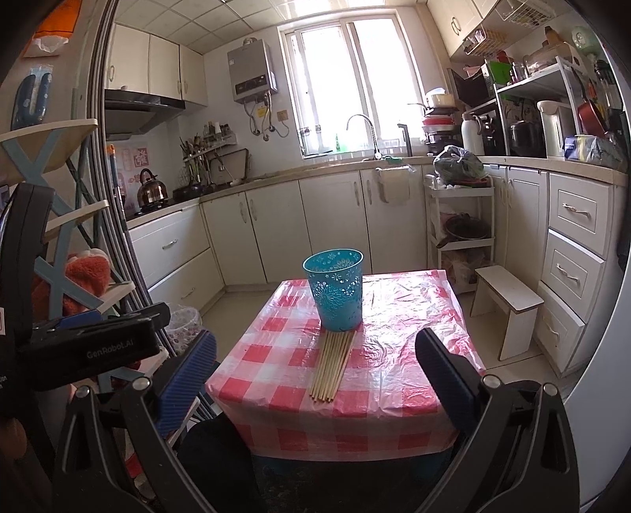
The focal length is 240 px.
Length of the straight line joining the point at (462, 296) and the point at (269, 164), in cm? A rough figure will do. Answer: 177
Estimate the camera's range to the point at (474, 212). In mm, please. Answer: 1225
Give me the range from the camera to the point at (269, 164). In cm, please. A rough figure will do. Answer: 192
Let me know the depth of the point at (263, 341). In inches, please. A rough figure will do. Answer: 22
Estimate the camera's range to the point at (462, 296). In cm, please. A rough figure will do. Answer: 120
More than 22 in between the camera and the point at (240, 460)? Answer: No.
